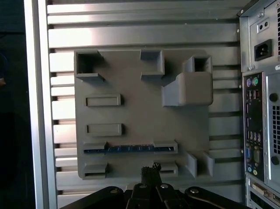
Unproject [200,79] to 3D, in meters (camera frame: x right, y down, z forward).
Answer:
(0.050, -0.022, 0.143)

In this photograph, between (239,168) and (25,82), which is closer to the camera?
(239,168)

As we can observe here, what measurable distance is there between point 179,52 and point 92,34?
14.6 centimetres

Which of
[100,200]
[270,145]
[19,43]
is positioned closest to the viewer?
[100,200]

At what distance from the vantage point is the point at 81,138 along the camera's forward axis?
0.278 metres

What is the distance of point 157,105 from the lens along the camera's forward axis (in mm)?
281

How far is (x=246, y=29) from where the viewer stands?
0.910ft

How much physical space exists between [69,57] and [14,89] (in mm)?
1021

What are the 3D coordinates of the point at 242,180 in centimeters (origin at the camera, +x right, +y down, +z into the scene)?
(17.7, 12.7, 29.4)

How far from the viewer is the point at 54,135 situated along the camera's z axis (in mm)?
284

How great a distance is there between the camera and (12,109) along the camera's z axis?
106.3 centimetres

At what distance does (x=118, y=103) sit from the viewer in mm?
268

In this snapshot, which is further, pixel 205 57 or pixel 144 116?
pixel 144 116

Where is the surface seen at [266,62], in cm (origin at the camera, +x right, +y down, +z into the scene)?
(18.2, -6.4, 24.6)

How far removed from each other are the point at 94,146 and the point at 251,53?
28.6cm

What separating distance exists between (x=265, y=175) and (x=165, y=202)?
22.0 cm

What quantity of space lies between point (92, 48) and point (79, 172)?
20.4cm

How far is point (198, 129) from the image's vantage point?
11.19 inches

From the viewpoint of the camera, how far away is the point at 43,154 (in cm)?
28.5

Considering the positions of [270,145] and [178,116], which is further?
[178,116]

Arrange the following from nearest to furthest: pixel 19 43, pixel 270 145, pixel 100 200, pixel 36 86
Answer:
pixel 100 200, pixel 270 145, pixel 36 86, pixel 19 43

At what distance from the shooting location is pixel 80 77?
0.243 m

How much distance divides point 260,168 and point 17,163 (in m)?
1.269
